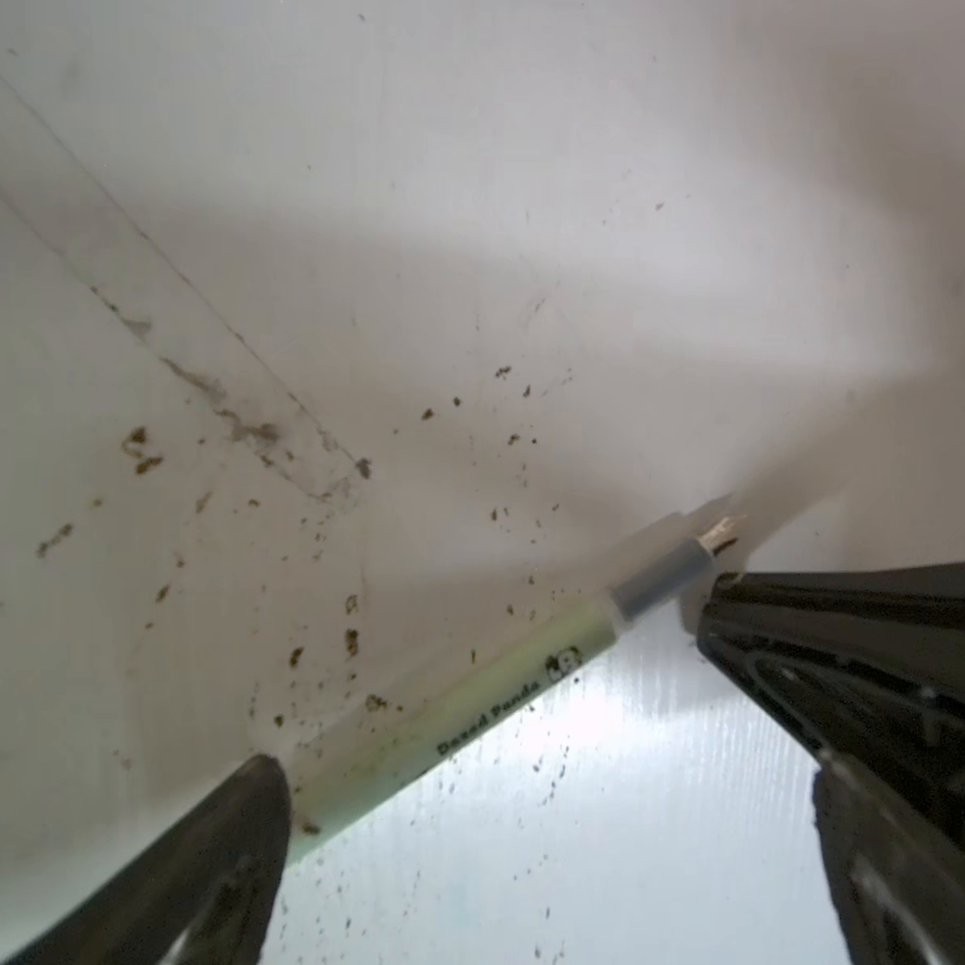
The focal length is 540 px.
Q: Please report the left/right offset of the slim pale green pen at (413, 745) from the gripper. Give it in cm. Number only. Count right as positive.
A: -3.0
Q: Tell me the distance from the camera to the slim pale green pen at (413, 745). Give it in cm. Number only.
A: 11.5
